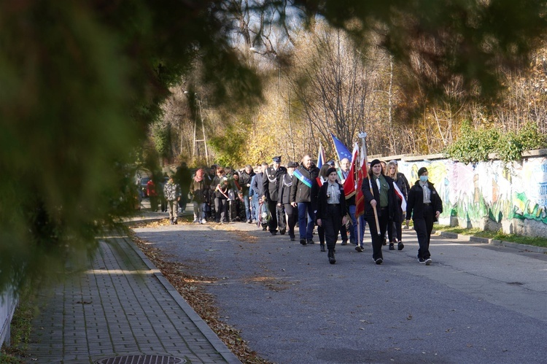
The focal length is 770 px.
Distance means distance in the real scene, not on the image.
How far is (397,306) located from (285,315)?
5.00ft

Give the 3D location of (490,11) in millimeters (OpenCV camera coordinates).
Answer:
(702, -552, 2480)

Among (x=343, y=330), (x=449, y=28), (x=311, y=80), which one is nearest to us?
(x=449, y=28)

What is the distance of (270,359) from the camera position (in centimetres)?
715

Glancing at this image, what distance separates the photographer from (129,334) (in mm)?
7832

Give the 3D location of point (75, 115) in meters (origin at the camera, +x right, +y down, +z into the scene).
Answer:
(-0.45, -0.15, 1.76)

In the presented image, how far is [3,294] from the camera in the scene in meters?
2.28

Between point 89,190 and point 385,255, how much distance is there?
14.4 meters

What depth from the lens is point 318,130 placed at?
4.86 metres

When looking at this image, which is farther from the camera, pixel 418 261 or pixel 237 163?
pixel 418 261

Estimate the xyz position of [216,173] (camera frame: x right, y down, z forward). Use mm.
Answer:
(-222, -31, 2977)

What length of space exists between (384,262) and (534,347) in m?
7.16

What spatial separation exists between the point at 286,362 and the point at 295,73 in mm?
4527

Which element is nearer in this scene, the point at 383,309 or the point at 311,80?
the point at 311,80

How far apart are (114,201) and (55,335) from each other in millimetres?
6198

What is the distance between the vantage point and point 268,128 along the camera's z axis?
363 centimetres

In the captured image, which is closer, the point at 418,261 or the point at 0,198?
the point at 0,198

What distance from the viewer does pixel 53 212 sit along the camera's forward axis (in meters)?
2.00

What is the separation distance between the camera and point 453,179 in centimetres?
2573

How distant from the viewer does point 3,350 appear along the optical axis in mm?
6801

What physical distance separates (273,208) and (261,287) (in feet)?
34.4

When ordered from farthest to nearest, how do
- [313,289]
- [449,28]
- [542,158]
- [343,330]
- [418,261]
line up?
1. [542,158]
2. [418,261]
3. [313,289]
4. [343,330]
5. [449,28]

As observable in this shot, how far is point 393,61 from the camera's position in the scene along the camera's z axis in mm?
2852
